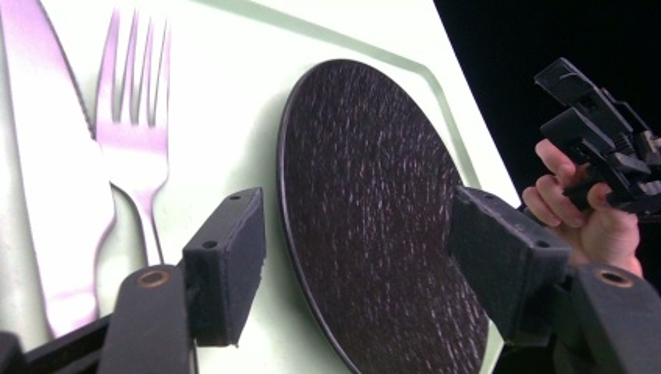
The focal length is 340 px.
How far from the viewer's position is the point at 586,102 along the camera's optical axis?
0.272 metres

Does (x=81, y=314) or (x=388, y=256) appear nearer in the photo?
(x=81, y=314)

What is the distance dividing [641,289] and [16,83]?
16.1 centimetres

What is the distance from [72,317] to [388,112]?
207 mm

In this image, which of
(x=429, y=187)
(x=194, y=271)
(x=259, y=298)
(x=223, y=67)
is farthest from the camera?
(x=429, y=187)

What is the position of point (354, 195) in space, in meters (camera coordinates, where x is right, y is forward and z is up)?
(0.014, 0.189, -0.005)

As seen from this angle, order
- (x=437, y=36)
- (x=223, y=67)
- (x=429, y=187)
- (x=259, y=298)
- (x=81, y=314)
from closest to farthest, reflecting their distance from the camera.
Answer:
(x=81, y=314) → (x=259, y=298) → (x=223, y=67) → (x=429, y=187) → (x=437, y=36)

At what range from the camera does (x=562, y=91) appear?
0.274 metres

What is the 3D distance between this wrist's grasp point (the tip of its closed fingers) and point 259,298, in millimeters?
60

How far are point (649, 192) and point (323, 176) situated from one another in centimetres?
21.6

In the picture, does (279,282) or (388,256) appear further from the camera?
(388,256)

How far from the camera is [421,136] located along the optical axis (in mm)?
265

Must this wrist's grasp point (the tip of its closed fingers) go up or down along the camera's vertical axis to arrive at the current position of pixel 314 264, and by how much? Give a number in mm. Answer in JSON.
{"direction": "down", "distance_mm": 26}

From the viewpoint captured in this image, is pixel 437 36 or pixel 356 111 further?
pixel 437 36

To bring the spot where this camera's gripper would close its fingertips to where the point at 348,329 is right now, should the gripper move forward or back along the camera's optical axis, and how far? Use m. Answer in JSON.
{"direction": "forward", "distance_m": 0.030}

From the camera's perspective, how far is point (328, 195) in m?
0.169

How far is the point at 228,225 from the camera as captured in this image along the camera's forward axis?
0.226 feet

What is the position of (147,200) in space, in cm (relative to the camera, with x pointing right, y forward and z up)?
(-6.3, 11.6, -0.5)

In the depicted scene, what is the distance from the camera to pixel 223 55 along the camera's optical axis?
6.51 inches

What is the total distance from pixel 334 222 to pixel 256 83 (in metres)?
0.083

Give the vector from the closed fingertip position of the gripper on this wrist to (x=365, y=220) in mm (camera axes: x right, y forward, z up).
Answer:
(10, 78, -13)

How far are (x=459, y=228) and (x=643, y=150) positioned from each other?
0.838ft

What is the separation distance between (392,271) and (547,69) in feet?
0.699

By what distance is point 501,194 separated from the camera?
1.480 feet

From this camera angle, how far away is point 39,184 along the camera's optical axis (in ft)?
0.313

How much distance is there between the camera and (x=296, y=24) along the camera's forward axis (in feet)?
0.696

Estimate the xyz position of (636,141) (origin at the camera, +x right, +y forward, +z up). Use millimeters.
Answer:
(242, 263, 36)
